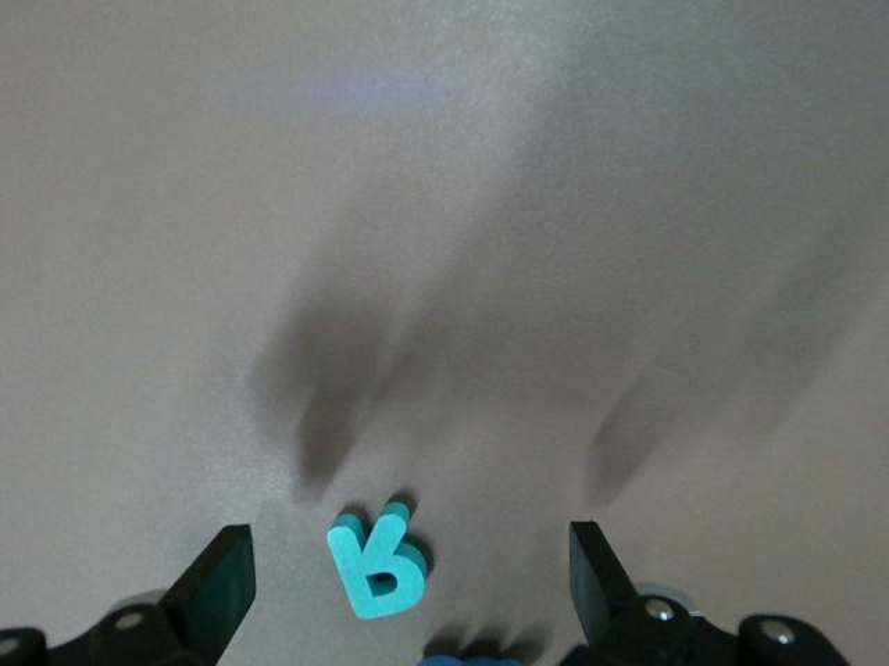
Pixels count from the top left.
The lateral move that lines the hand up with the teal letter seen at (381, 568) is 1 centimetre to the left.
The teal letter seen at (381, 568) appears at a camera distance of 17 centimetres.
